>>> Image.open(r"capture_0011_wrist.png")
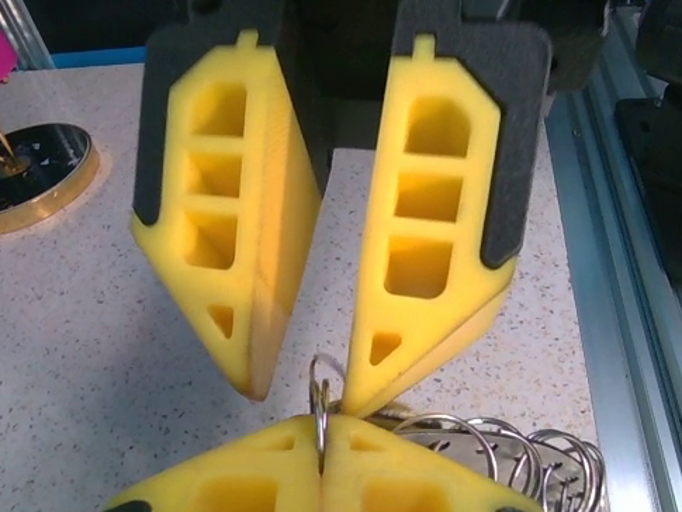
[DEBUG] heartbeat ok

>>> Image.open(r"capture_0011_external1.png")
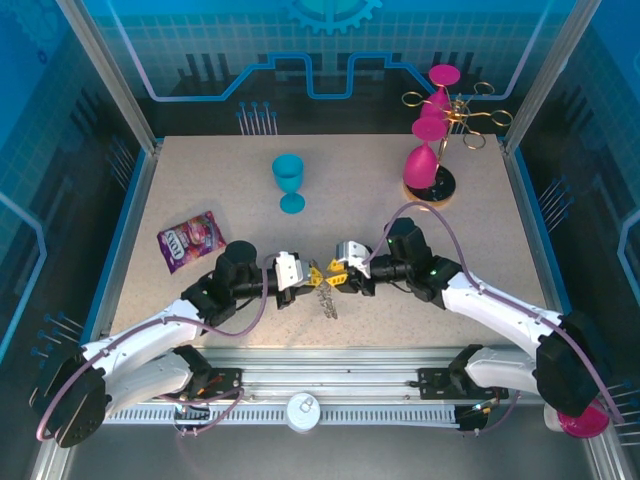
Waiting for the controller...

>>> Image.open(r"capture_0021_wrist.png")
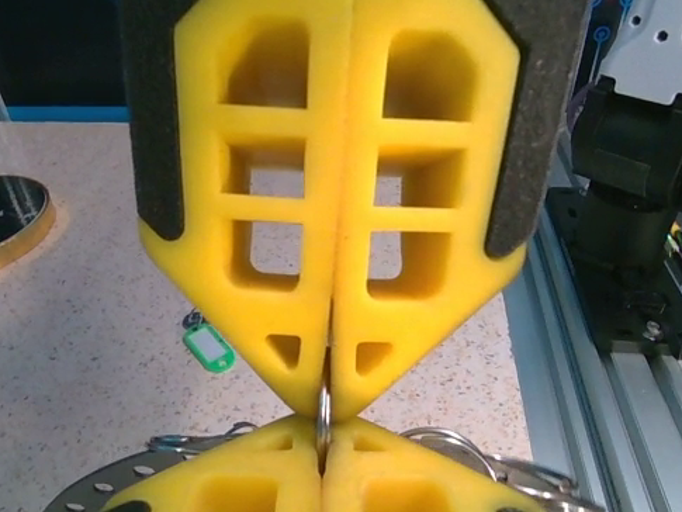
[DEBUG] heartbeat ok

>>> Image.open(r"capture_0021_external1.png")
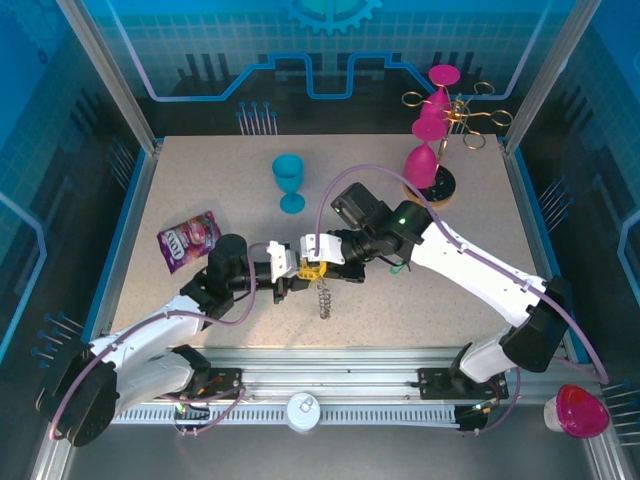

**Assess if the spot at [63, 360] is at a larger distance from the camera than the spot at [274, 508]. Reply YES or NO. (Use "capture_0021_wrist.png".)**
YES.

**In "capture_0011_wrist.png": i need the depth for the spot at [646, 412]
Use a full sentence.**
The distance between the lens and the spot at [646, 412] is 289 millimeters.

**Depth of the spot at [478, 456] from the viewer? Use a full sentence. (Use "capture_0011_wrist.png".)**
The spot at [478, 456] sits 256 millimeters from the camera.

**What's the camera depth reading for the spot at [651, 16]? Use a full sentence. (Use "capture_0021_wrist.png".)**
Relative to the camera, the spot at [651, 16] sits at a depth of 322 millimeters.

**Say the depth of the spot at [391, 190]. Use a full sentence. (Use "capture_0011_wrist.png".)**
The camera is separated from the spot at [391, 190] by 92 millimeters.

